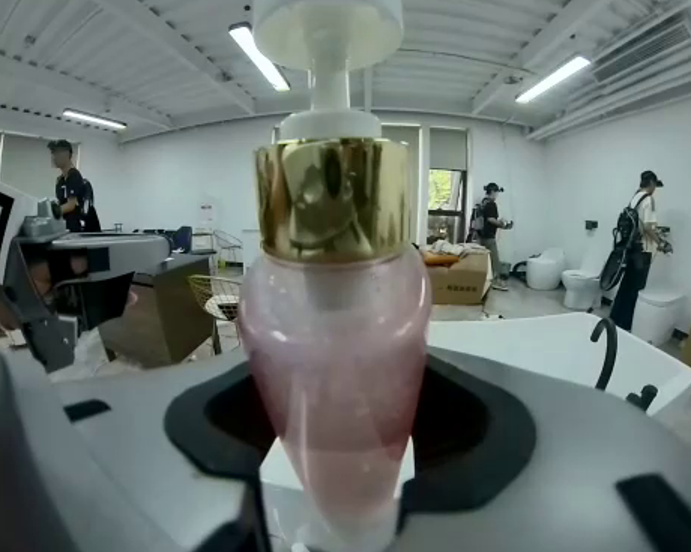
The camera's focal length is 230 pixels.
How far from the camera would you say the pink pump bottle @ (331, 354) is? 0.08 metres
From the camera, how far is the surface at (299, 78)? 2.29 metres
Give the 3D distance separating the pink pump bottle @ (331, 354) and the surface at (433, 207). 3.99 metres
Work out how far the surface at (464, 134) is from the camera's viewpoint. 3.03 metres
What's the range from the camera to the surface at (263, 87)? 2.44 metres
From where the camera sits, does the surface at (215, 249) lie nearer than the surface at (368, 107)? No
